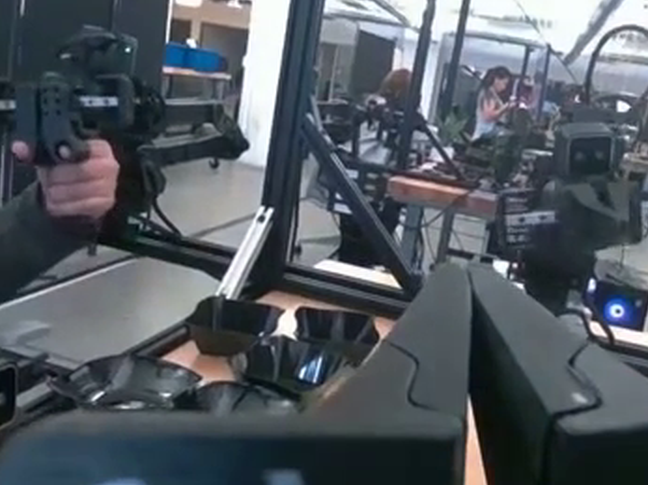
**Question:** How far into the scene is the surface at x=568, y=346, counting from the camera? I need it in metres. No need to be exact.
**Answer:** It's roughly 0.07 metres from the lens.

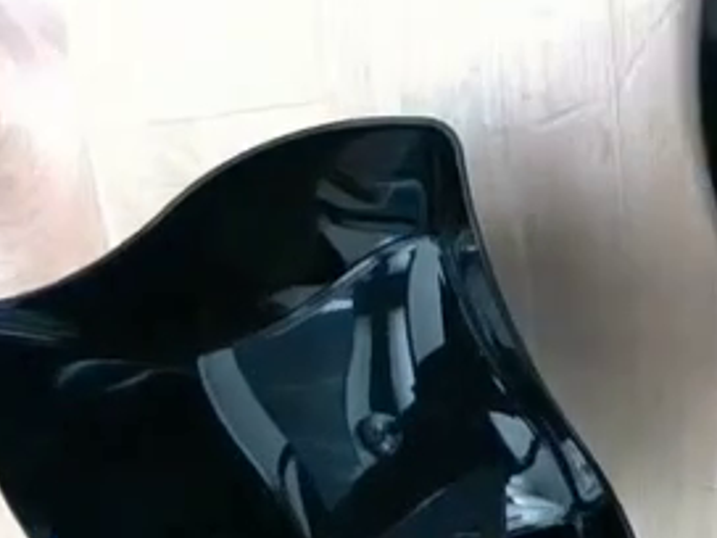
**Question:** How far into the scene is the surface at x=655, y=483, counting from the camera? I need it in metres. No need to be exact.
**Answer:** It's roughly 0.14 metres from the lens.

